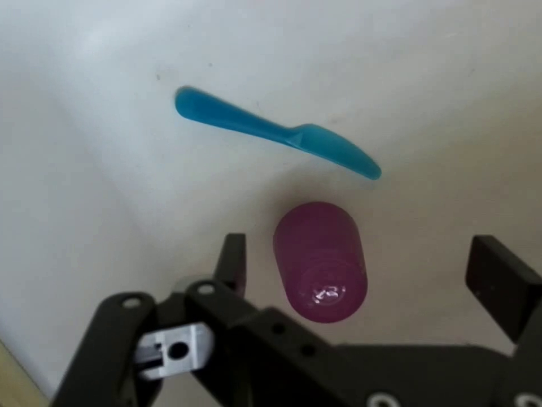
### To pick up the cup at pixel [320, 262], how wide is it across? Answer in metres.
~0.063m

